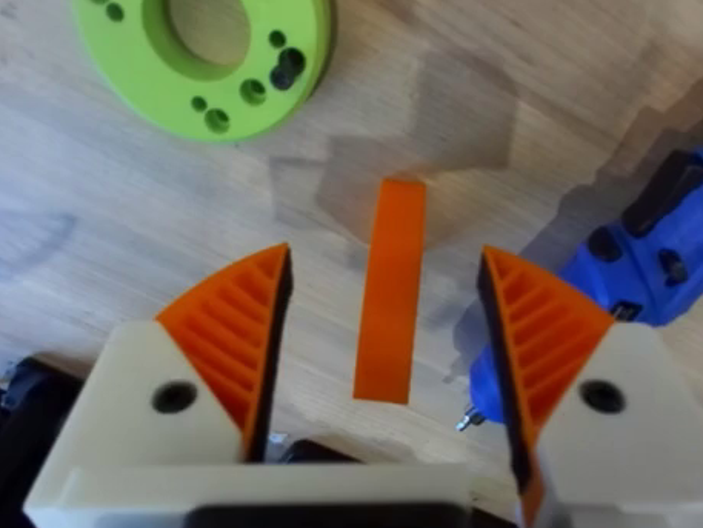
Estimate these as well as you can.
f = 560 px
**Question:** Which has more distance from the camera: point [559, 140] or point [626, 473]?
**Answer:** point [559, 140]

**Question:** Quick one: depth of point [51, 173]?
**Answer:** around 26.8 centimeters

**Question:** How far is point [63, 13] located from point [223, 220]?
**Answer:** around 10.6 centimeters

**Question:** Looking at this photo, what's the depth of point [63, 13]?
**Answer:** around 22.5 centimeters

**Question:** What's the distance to point [213, 231] from the camera position?
**Answer:** around 27.9 centimeters

